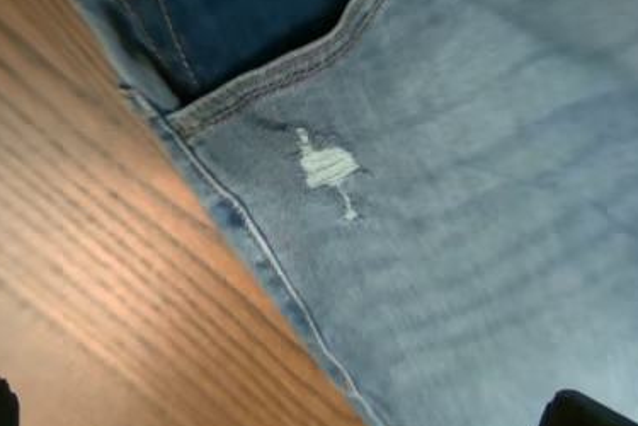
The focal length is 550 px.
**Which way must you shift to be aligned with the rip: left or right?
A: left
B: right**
B

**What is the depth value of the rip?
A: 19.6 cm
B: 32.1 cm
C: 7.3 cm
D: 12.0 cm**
A

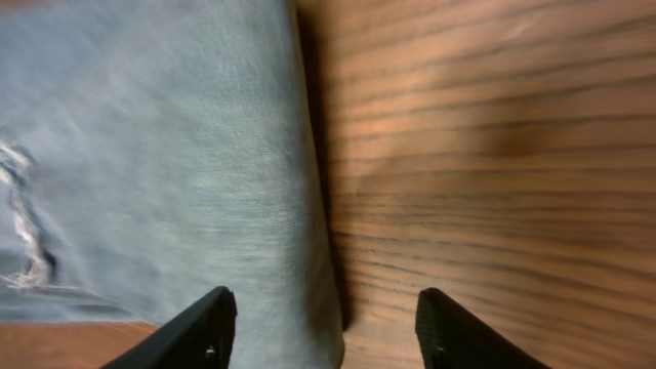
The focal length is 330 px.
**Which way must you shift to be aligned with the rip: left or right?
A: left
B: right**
A

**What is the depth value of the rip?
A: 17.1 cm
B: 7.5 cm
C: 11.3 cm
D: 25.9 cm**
D

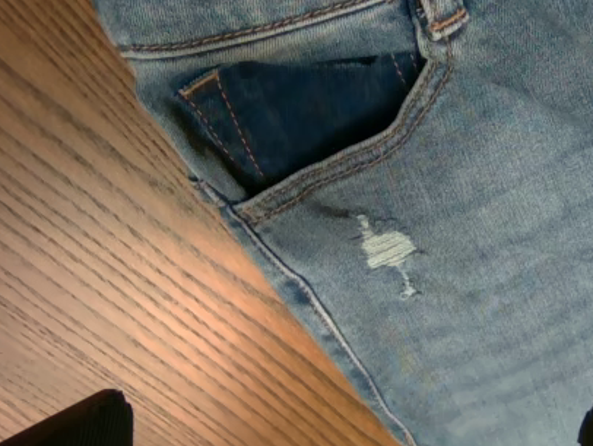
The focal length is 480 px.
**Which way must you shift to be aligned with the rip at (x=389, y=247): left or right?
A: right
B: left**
A

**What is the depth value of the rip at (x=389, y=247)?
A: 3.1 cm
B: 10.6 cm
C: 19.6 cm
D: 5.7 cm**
C

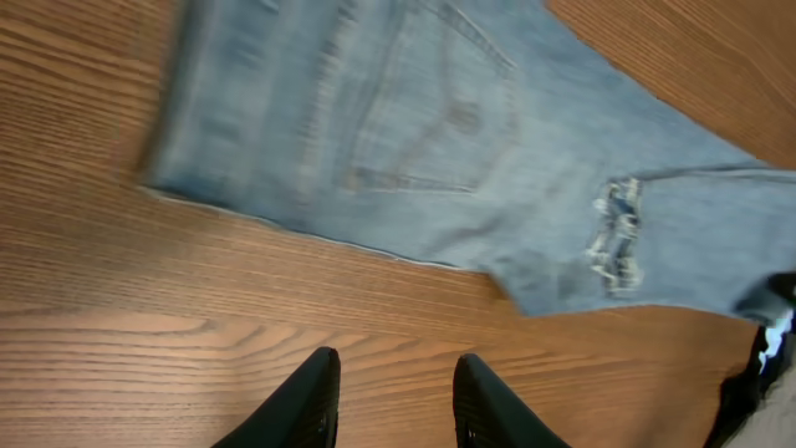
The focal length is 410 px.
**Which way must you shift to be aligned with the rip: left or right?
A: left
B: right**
B

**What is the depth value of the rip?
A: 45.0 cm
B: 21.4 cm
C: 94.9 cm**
A

